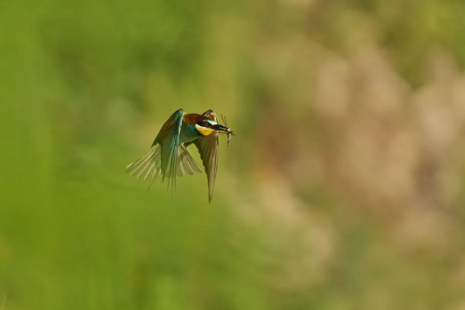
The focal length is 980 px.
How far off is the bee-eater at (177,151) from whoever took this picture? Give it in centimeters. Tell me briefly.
The depth of the bee-eater at (177,151) is 174.0cm.
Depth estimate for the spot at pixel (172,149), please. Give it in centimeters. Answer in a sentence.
The spot at pixel (172,149) has a depth from the camera of 174.5cm.
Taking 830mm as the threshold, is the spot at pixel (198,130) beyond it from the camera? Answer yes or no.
yes
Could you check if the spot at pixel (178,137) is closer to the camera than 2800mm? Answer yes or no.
yes
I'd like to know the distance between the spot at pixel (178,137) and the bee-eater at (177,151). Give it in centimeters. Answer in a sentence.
The vector from the spot at pixel (178,137) to the bee-eater at (177,151) has a length of 4.6cm.
